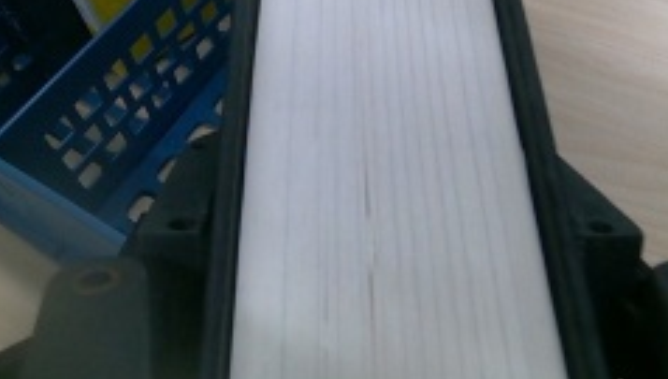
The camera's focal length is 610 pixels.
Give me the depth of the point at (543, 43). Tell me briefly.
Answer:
Relative to the camera, the point at (543, 43) sits at a depth of 34.3cm.
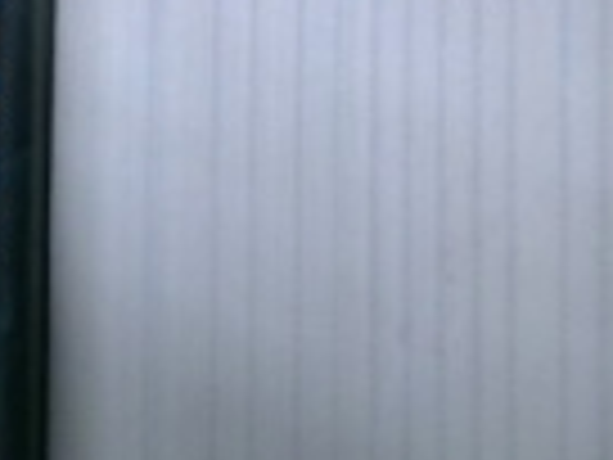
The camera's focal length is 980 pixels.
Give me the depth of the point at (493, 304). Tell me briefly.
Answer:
Relative to the camera, the point at (493, 304) sits at a depth of 6.2cm.
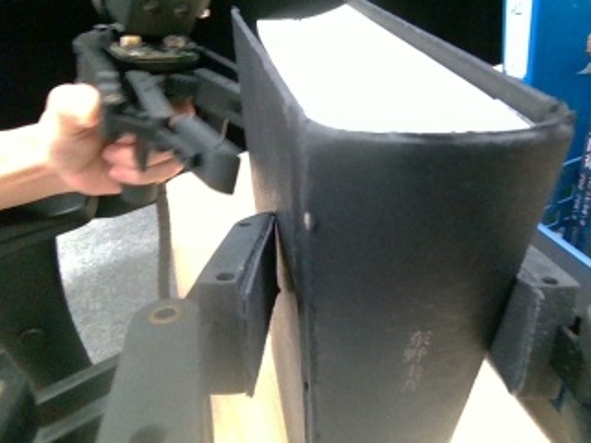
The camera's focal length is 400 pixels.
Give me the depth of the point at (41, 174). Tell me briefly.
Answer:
Relative to the camera, the point at (41, 174) sits at a depth of 33.6cm.
